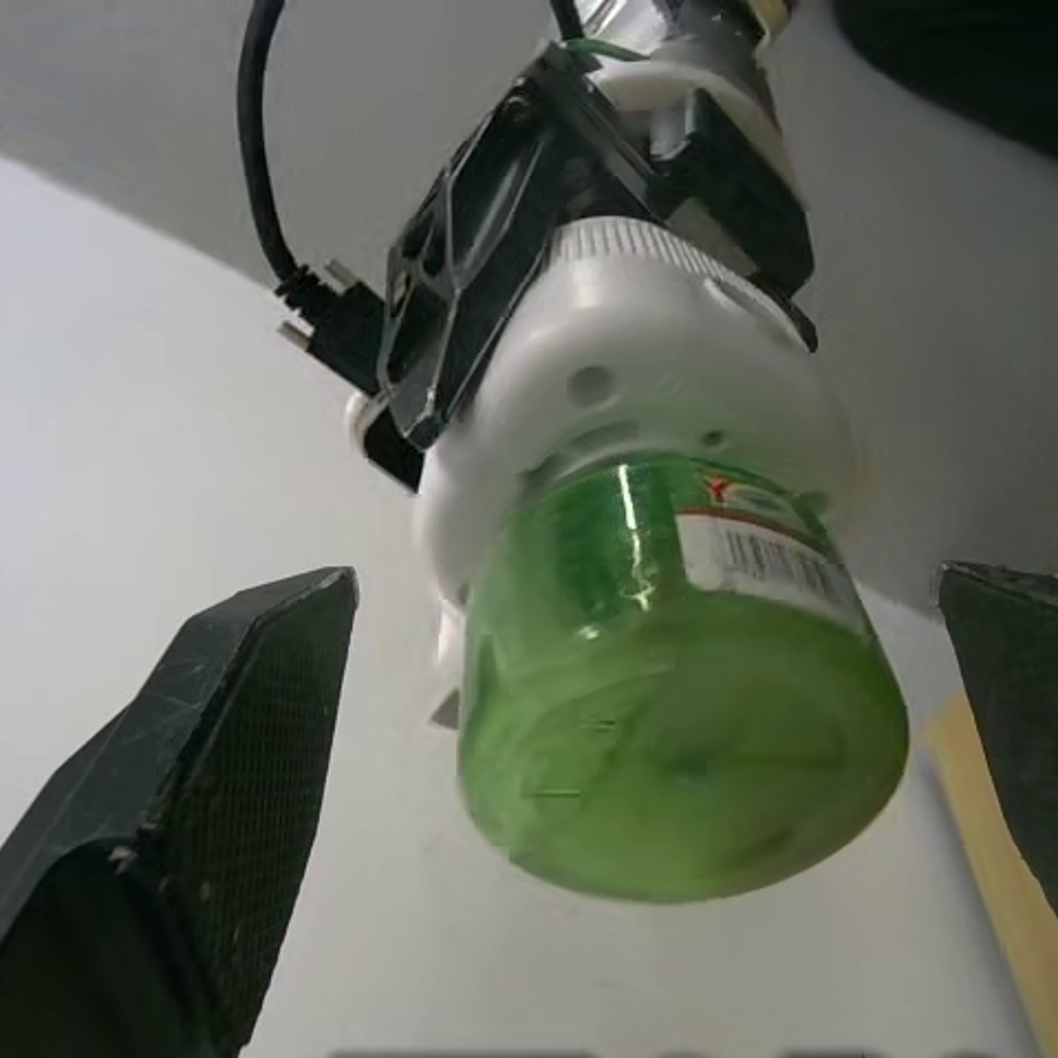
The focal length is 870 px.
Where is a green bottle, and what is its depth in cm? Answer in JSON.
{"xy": [684, 717], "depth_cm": 8.6}
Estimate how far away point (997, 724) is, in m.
0.089
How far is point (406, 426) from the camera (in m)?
0.113
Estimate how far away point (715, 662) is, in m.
0.083
